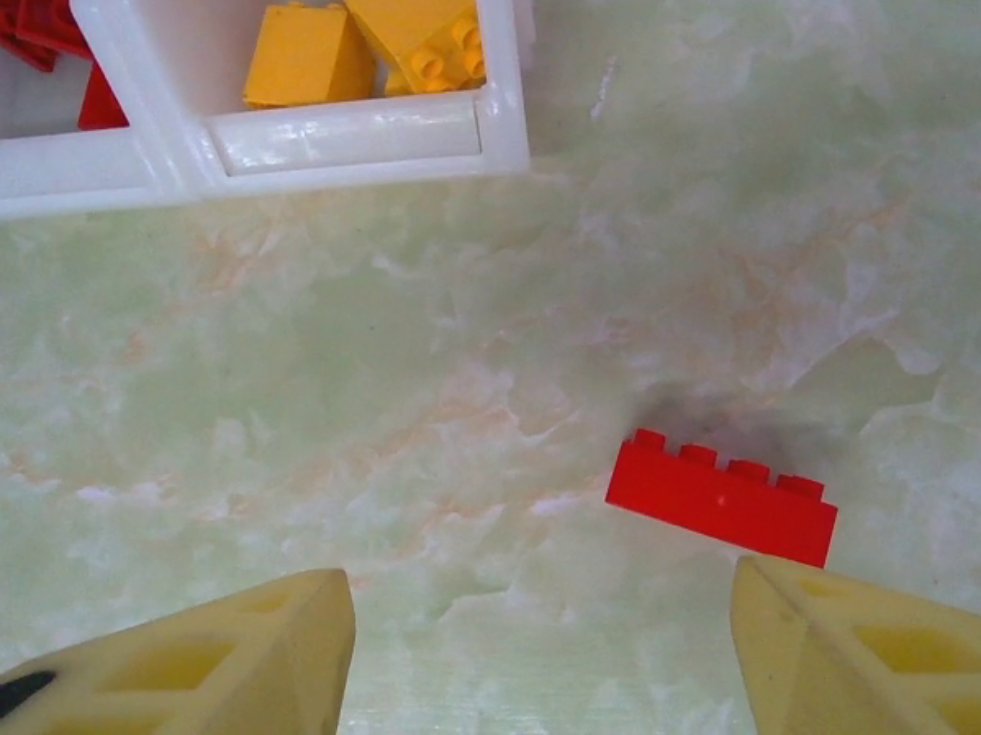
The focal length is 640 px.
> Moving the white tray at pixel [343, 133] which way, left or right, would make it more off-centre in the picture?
left
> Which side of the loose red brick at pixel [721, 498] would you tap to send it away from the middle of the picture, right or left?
left
